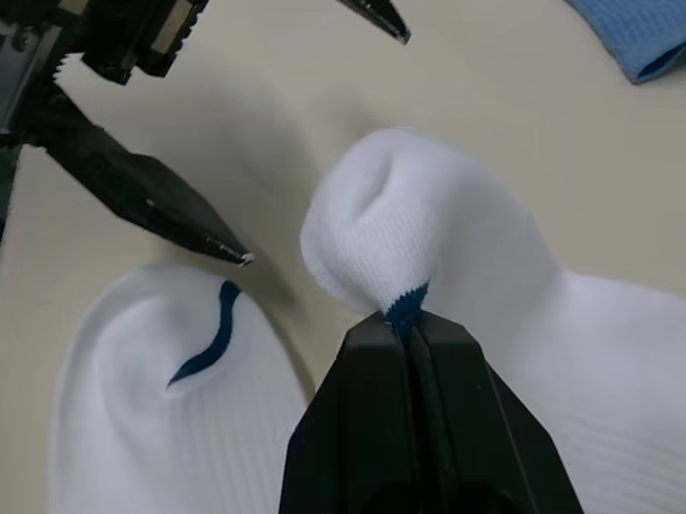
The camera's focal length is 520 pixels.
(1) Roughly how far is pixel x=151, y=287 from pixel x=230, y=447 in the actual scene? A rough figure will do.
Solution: 7 cm
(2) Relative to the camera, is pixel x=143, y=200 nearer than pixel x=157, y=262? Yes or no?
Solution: yes
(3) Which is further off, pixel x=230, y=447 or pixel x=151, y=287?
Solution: pixel x=151, y=287
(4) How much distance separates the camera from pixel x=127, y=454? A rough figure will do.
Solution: 15 cm
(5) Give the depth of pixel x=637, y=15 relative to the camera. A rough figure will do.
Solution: 22 cm
